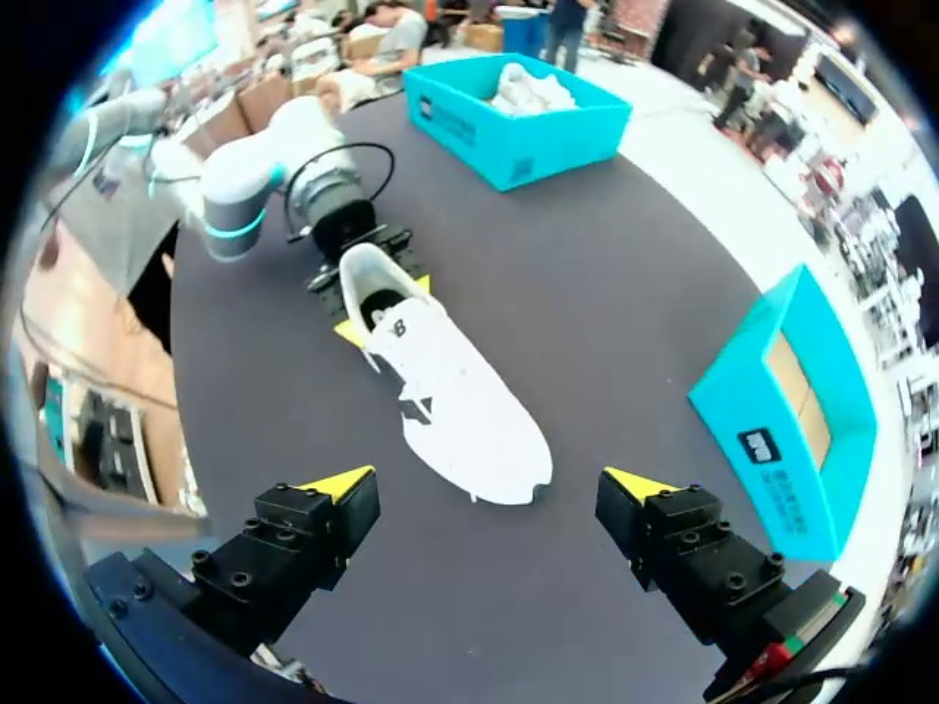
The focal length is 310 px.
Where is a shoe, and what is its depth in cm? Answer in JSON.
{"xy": [471, 431], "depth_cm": 25.2}
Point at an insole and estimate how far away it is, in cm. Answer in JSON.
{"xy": [383, 299], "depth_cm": 32.2}
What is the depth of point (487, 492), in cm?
25.6
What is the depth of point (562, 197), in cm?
44.8
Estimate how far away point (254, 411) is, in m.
0.315
